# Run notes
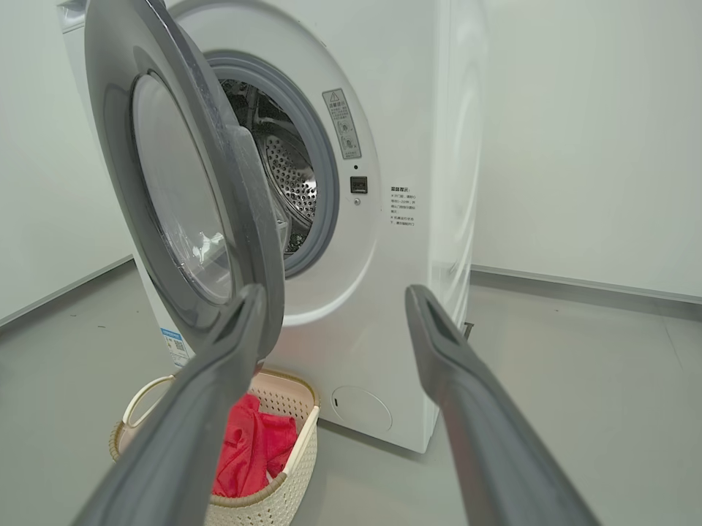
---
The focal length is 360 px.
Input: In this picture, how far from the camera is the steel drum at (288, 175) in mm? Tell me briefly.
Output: Approximately 485mm.
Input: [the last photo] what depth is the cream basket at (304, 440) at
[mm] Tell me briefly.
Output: Around 447mm.
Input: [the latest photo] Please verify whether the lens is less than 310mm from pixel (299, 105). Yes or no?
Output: No.
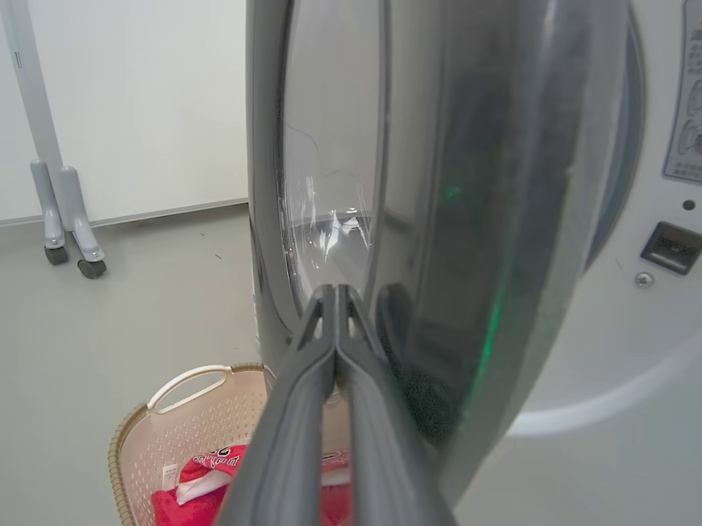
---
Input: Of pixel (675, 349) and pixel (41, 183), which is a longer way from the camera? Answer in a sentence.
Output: It's pixel (41, 183).
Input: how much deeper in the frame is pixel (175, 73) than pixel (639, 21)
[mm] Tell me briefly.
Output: 723mm farther.
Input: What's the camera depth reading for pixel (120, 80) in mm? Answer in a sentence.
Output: Pixel (120, 80) sits about 843mm away.
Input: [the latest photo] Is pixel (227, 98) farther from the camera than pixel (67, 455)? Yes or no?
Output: Yes.
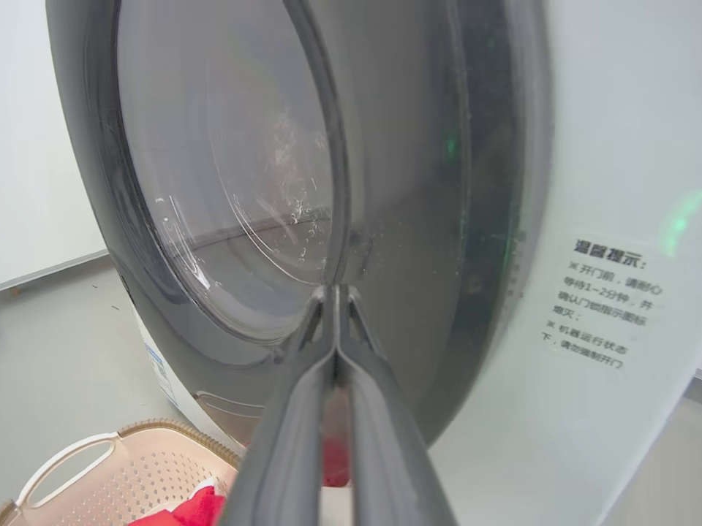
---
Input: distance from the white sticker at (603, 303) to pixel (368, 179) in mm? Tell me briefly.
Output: Estimated: 99mm.
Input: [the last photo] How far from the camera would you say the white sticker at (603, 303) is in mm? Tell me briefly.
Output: Close to 138mm.
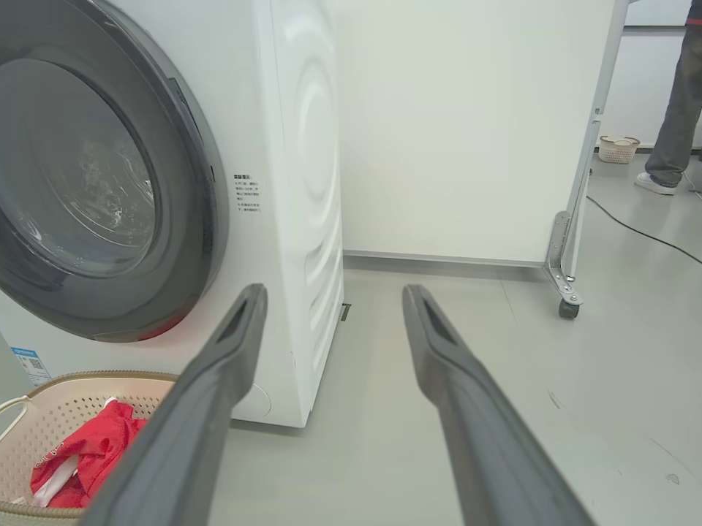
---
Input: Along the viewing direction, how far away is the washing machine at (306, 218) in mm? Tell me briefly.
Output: Around 544mm.
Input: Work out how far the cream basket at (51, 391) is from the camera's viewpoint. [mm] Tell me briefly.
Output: Depth: 505mm.
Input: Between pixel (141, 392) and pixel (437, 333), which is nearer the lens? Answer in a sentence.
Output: Pixel (437, 333) is nearer the lens.
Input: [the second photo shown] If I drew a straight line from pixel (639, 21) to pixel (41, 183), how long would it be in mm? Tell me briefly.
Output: approx 1148mm
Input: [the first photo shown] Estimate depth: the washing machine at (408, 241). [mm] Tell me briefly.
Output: Maybe 423mm.
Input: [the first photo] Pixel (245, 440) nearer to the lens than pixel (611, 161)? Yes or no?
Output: Yes.
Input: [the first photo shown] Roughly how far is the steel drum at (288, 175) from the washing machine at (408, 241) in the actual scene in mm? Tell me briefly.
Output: Around 187mm, point to point.
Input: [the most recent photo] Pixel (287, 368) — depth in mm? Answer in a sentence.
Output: The depth is 516mm.
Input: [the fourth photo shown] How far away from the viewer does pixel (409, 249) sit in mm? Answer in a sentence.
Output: The camera is 1014mm from pixel (409, 249).
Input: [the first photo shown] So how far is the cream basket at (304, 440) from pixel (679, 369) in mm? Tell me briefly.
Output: Around 758mm.
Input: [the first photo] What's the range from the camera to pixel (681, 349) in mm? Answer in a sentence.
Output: Its depth is about 775mm.
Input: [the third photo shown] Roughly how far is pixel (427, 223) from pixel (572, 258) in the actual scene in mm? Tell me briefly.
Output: Roughly 56mm in a straight line.
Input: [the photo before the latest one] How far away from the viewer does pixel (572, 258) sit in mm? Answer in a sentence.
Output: That's 141mm.
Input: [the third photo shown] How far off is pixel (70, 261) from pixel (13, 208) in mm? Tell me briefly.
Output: About 176mm apart.
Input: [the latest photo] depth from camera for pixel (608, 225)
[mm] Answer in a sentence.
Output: It's roughly 1416mm from the lens.
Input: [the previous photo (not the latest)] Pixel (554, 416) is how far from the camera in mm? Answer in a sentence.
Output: It's 162mm away.
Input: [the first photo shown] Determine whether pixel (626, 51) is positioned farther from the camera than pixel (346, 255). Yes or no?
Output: Yes.
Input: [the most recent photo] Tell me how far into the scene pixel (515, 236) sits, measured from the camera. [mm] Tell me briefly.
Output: 957mm.
